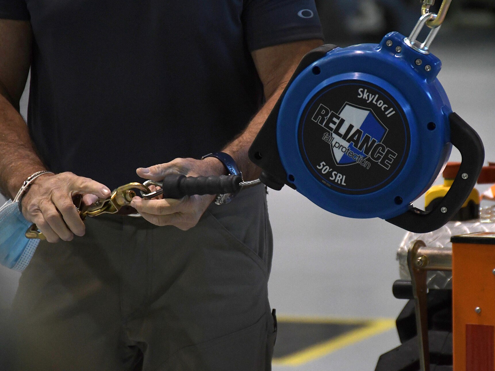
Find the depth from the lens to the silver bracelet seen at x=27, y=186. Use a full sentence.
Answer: Relative to the camera, the silver bracelet seen at x=27, y=186 sits at a depth of 5.3 ft.
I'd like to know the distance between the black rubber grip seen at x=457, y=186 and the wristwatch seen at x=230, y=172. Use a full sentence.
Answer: Measured point to point, the black rubber grip seen at x=457, y=186 and the wristwatch seen at x=230, y=172 are 1.3 ft apart.
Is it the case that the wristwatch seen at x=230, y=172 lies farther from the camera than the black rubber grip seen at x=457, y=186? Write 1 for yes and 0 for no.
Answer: 1
